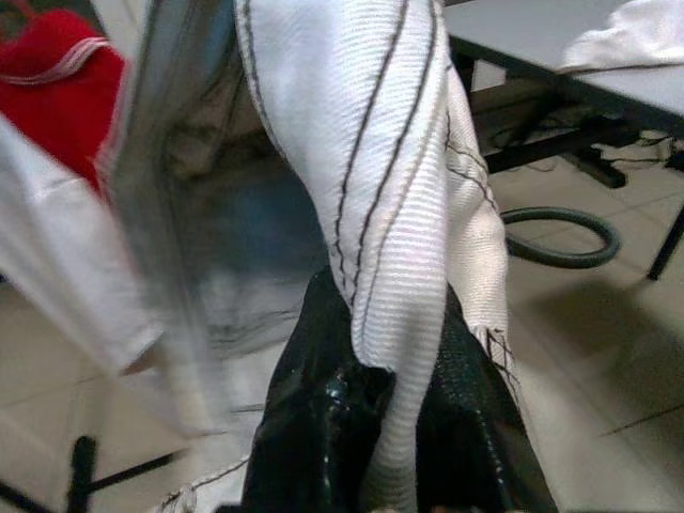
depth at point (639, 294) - 94.2 centimetres
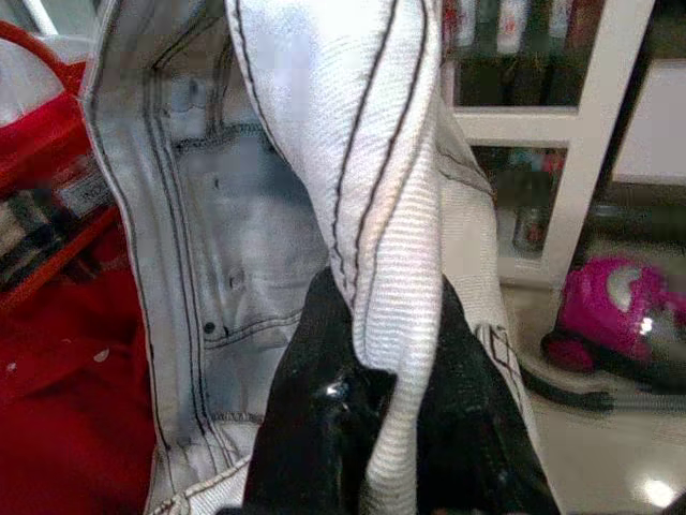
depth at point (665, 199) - 77.0 centimetres
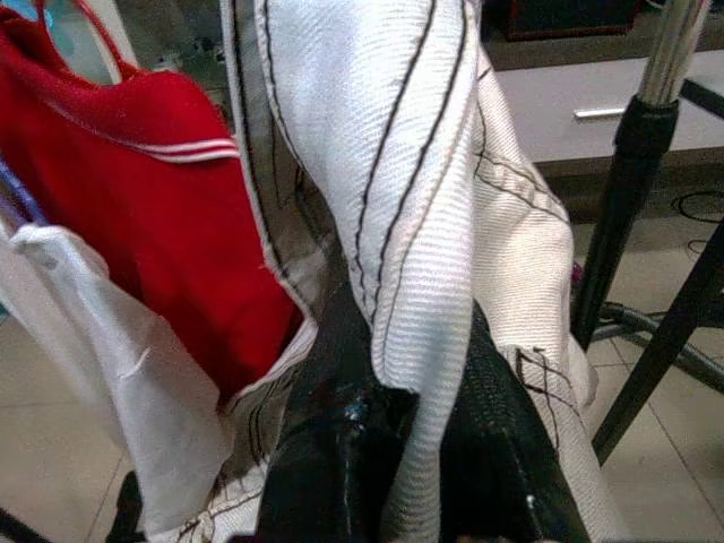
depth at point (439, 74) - 5.7 centimetres
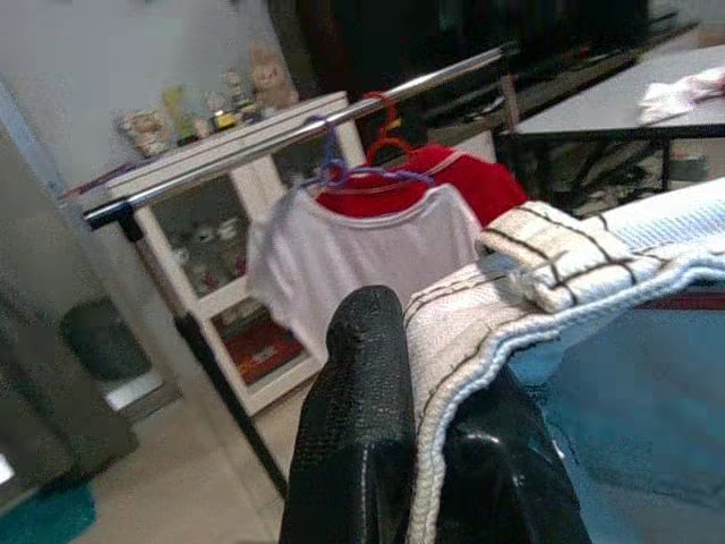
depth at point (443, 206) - 62.7 centimetres
